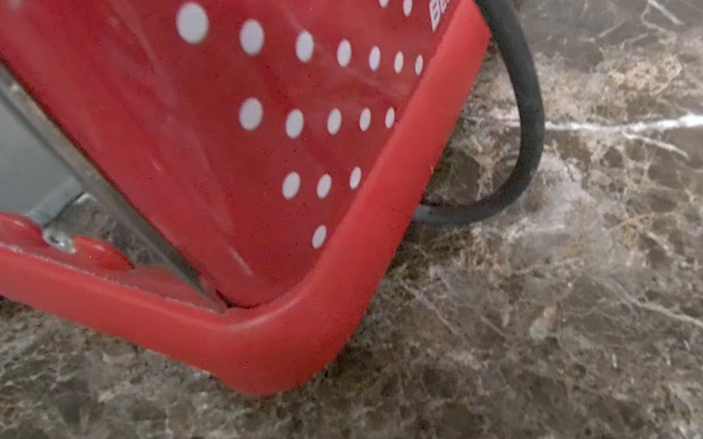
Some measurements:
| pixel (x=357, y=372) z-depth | 18 centimetres |
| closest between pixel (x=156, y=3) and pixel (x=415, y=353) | pixel (x=156, y=3) |
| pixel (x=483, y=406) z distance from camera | 16 centimetres |
